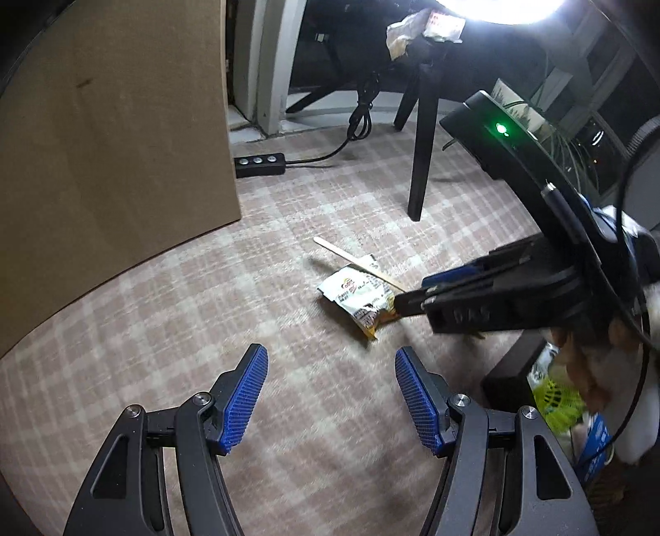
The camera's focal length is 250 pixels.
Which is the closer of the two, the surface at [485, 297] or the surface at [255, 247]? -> surface at [485, 297]
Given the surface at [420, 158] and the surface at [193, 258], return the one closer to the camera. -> surface at [193, 258]
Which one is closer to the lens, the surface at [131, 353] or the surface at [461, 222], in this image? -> surface at [131, 353]
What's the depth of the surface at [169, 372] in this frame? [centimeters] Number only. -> 15.3
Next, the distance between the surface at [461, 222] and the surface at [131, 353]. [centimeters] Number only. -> 37.6
